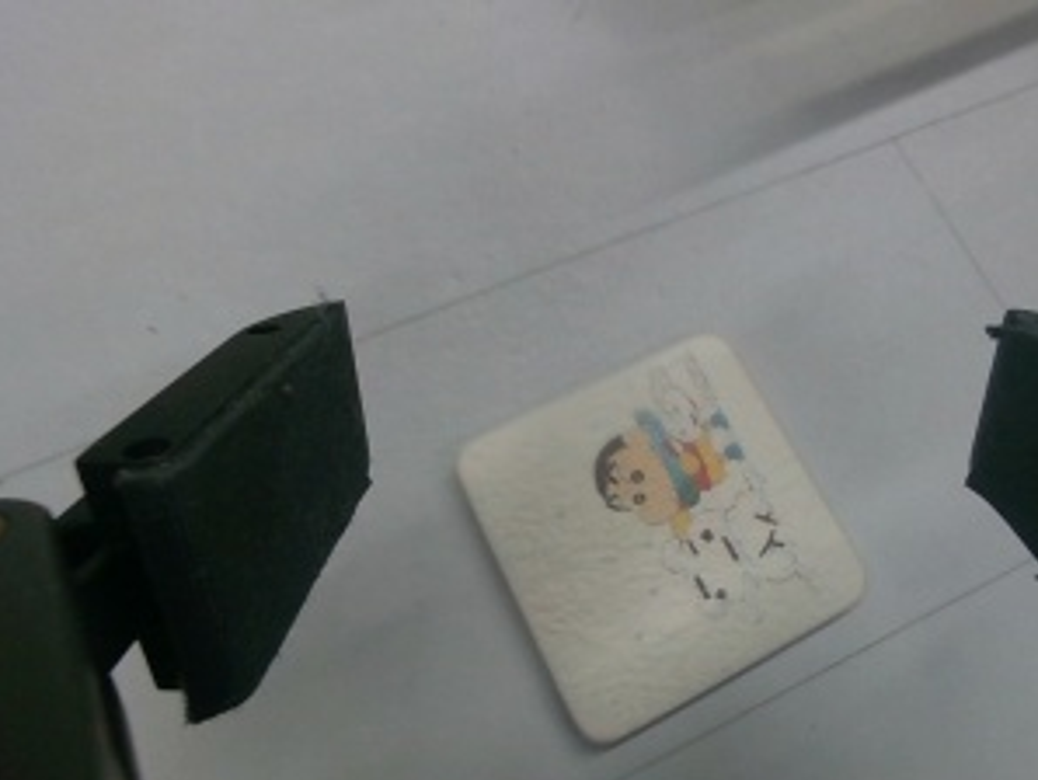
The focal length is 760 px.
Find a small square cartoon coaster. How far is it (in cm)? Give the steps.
Position in the image: (667, 541)
Endpoints: (589, 387), (733, 673)
Span in pixels = √((733 - 589)² + (673 - 387)²) = 320 px
Physical span ≈ 5.7 cm
Distance from the camera = focal length · physical span / span in pixels = 760 · 5.7 / 320 = 13.5 cm
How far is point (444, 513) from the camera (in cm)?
13.6
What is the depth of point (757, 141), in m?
0.165
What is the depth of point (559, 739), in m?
0.126
